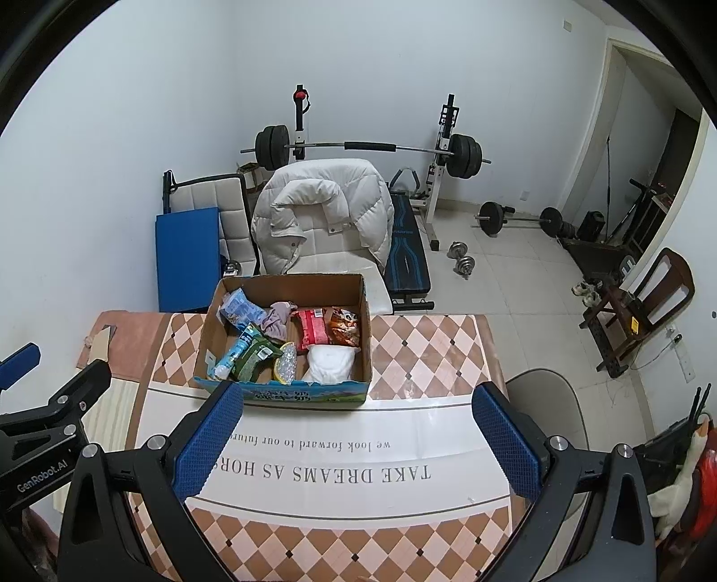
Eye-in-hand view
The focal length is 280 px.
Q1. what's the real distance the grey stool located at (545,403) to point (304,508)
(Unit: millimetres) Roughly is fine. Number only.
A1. 564

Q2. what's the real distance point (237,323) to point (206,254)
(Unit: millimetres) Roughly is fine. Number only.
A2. 632

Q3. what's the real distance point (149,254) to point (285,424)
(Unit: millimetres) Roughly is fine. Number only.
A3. 1002

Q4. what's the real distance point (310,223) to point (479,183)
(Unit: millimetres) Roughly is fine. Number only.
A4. 1836

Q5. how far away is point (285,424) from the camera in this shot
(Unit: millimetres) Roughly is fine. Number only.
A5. 533

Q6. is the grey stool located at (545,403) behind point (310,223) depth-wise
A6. No

